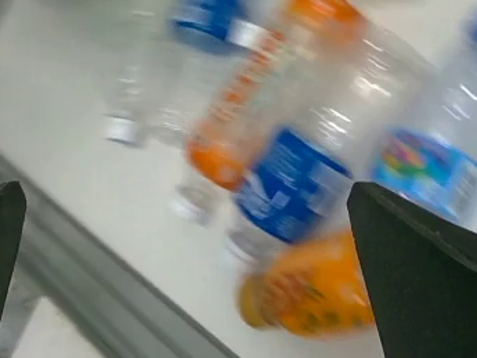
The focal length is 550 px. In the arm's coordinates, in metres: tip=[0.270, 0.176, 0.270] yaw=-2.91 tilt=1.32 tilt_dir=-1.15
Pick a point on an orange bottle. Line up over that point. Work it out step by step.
Orange bottle: at (315, 15)
Spot straight below the gripper: (442, 279)
Gap right in the picture ≈ -0.041 m
Gap up in the picture ≈ 0.188 m
Picture right, in the arm's axes = (cos(yaw), sin(yaw)) = (cos(-2.91), sin(-2.91)) = (-0.973, -0.230)
Picture up, in the arm's axes = (-sin(yaw), cos(yaw)) = (0.230, -0.973)
Move = gap right × picture right + gap up × picture up = -0.041 × (-0.973, -0.230) + 0.188 × (0.230, -0.973) = (0.083, -0.173) m
Goal = tip + move = (0.270, 0.176) + (0.083, -0.173) = (0.353, 0.003) m
Length of the move = √(0.083² + (-0.173)²) = 0.192 m
Lined up before the move (within 0.02 m)? 0.192 ≥ 0.02, so no
